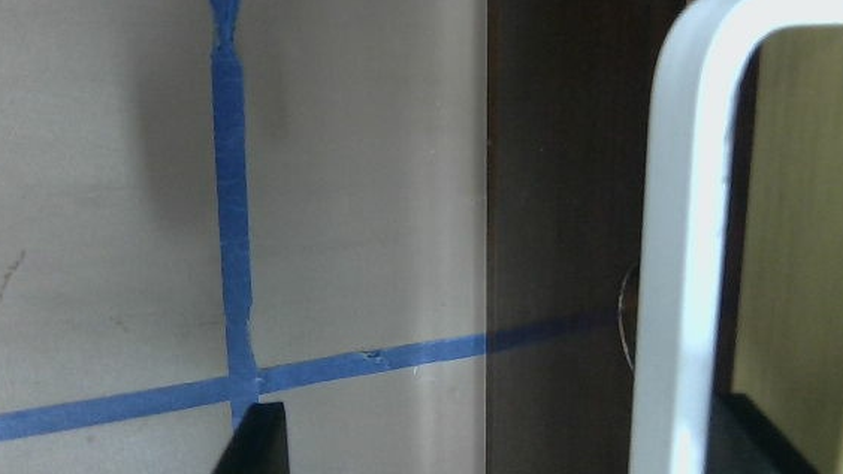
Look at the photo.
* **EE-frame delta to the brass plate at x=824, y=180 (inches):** 2.2 to the right / 2.3 up / 1.3 back
